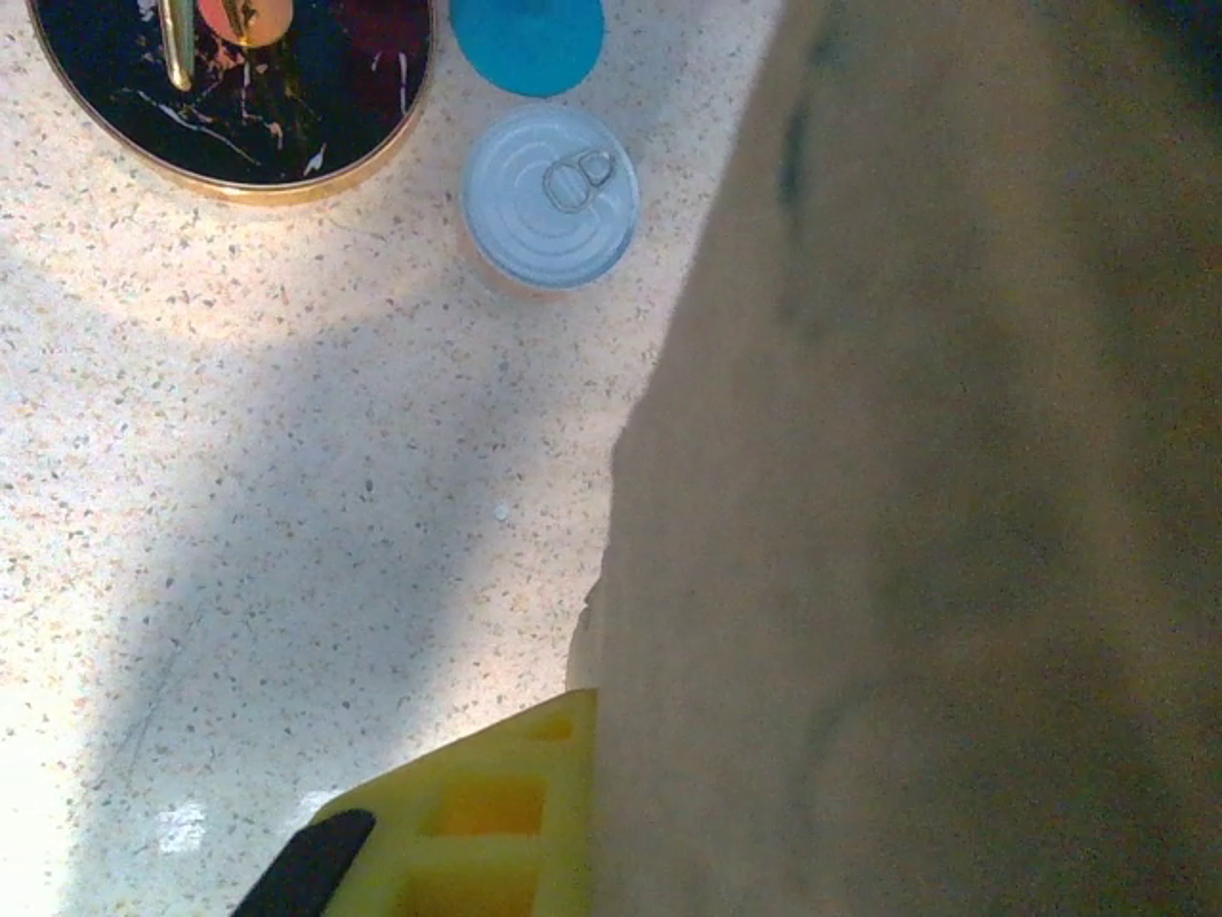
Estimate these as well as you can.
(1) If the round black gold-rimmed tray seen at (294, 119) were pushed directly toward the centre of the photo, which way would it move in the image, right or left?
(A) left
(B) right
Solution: (B) right
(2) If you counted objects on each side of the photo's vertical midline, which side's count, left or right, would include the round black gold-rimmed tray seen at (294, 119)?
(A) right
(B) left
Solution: (B) left
